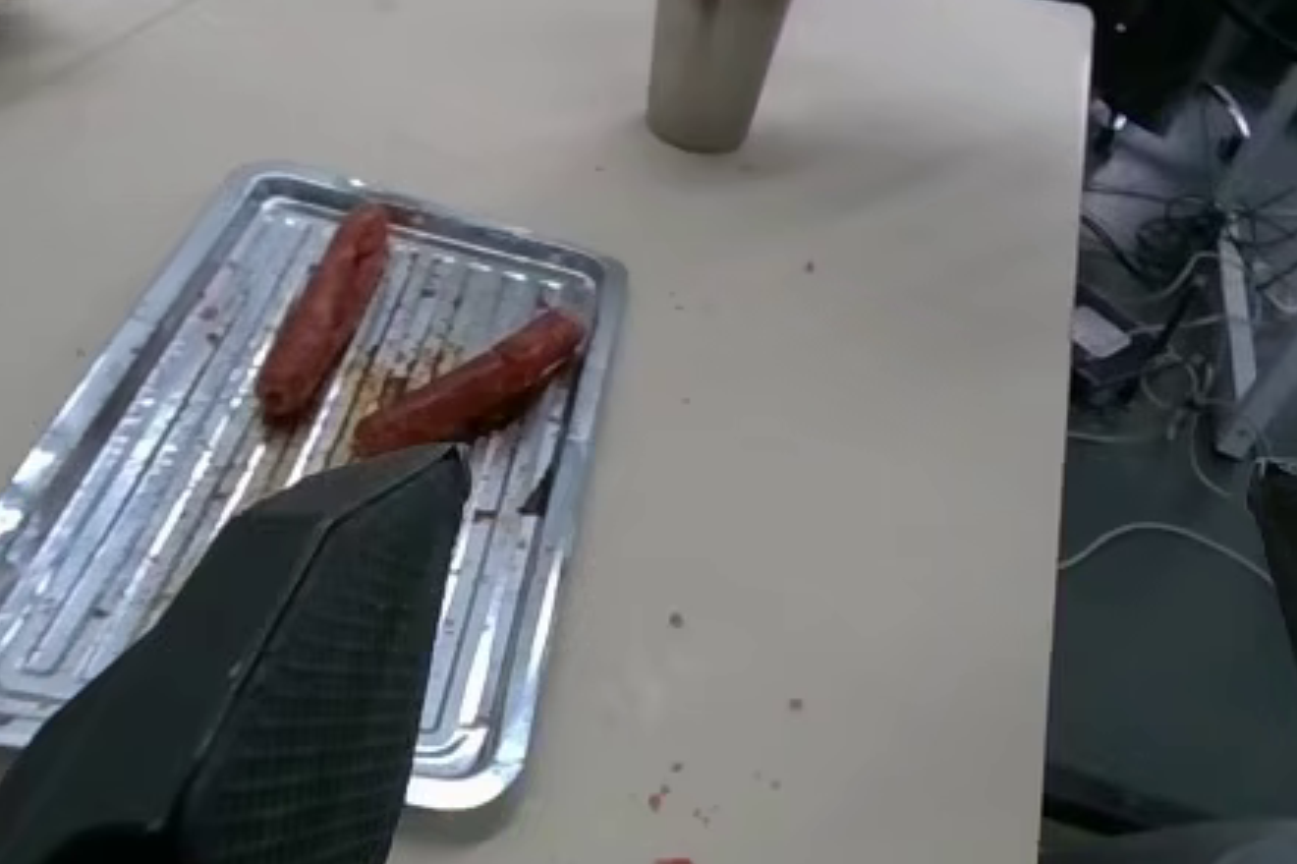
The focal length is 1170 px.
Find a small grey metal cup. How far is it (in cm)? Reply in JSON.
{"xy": [720, 10], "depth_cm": 46.3}
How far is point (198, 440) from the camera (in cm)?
32.2
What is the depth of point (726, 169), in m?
0.498
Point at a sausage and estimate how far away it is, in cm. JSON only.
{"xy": [328, 311], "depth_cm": 35.3}
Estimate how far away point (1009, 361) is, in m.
0.449
